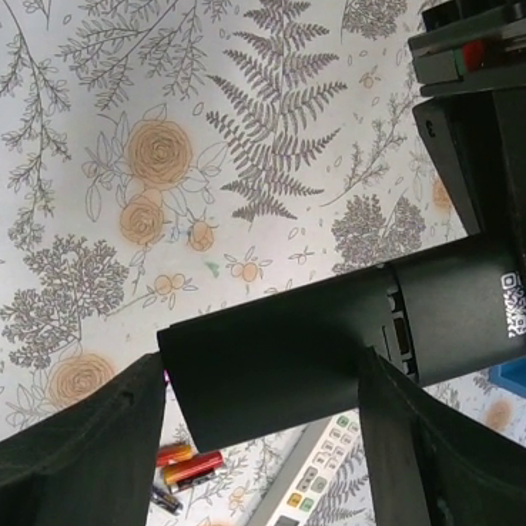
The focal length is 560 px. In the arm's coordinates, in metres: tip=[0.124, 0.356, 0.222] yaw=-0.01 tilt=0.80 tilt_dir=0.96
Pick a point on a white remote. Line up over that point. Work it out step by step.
White remote: pixel (328, 441)
Going straight down, the gripper lands at: (261, 363)
Offset right in the image ≈ 0.164 m
Offset up in the image ≈ -0.158 m
Image right, in the arm's axes = (cos(yaw), sin(yaw)) = (cos(-0.01), sin(-0.01)) = (1.000, -0.010)
Image up, in the arm's axes = (-sin(yaw), cos(yaw)) = (0.010, 1.000)
Move = offset right · image right + offset up · image up = 0.164 · (1.000, -0.010) + (-0.158) · (0.010, 1.000) = (0.162, -0.160) m
Target = tip + move = (0.124, 0.356) + (0.162, -0.160) = (0.286, 0.196) m
Length of the move = √(0.162² + (-0.160)²) = 0.228 m
Lined up to begin with (within 0.02 m)? 0.228 ≥ 0.02, so no
